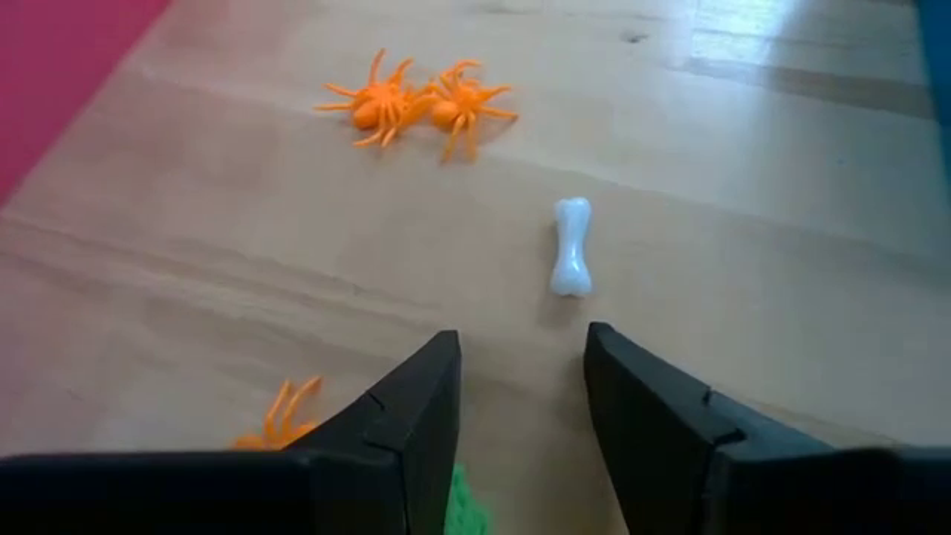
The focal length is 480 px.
Question: Is the gripper aligned with the white bone at [572, 208] to within 2 in?
Answer: yes

Question: Does the orange spider at [464, 97] show up to the right of the hand in the frame?
Answer: no

Question: Within the camera frame, is the orange spider at [464, 97] situated up or down from the white bone at [572, 208]?
Answer: up

